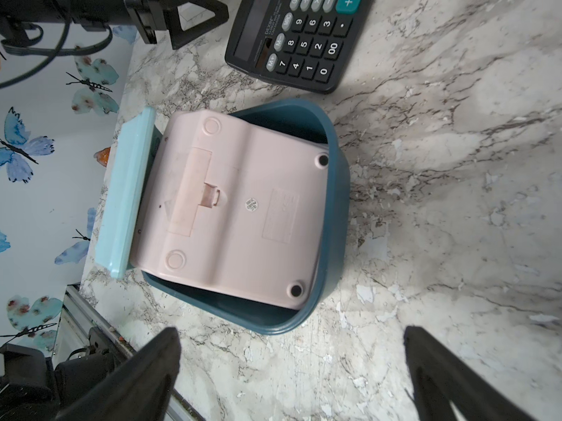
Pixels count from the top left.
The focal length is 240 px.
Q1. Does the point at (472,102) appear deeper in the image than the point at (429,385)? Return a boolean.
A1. true

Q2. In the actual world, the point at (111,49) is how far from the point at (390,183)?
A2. The Euclidean distance from the point at (111,49) to the point at (390,183) measures 762 mm.

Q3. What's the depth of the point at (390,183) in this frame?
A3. From the lens, the point at (390,183) is about 193 mm away.

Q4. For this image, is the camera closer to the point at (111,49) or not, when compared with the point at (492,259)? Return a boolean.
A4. false

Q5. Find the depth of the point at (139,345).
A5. In camera coordinates, the point at (139,345) has a depth of 372 mm.

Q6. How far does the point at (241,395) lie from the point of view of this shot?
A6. From where the picture was taken, the point at (241,395) is about 248 mm away.

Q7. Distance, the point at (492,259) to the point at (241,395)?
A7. Going straight from the point at (492,259) to the point at (241,395) covers 253 mm.

